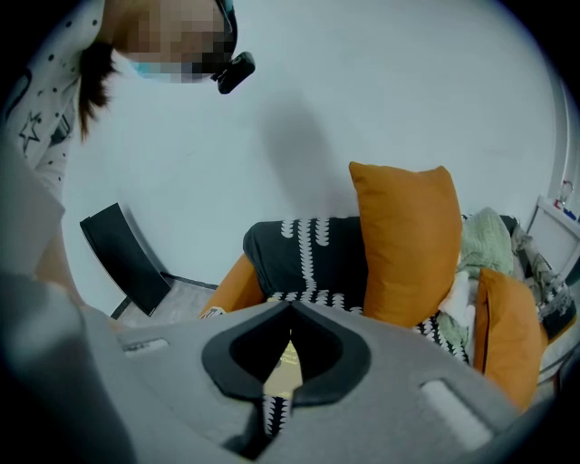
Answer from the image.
The surface at (215, 266) lies at a distance from the surface at (260, 206) of about 61 centimetres.
The distance from the surface at (400, 211) to the surface at (276, 213) is 42 centimetres.
The camera's distance to the surface at (400, 211) comes out to 26 centimetres.
